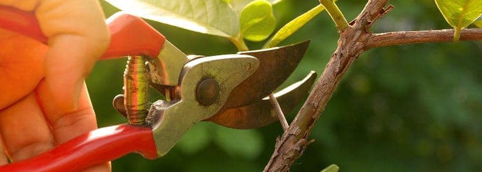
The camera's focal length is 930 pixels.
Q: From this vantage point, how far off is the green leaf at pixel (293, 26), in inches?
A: Maybe 16.0 in.
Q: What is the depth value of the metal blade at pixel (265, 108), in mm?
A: Around 423 mm.
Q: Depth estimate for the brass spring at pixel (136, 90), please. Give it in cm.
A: 37.2 cm or so.
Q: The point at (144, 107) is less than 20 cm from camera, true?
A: no
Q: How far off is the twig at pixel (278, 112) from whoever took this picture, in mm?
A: The twig at pixel (278, 112) sits about 412 mm away.
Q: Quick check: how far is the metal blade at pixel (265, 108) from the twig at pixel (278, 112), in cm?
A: Roughly 1.2 cm.
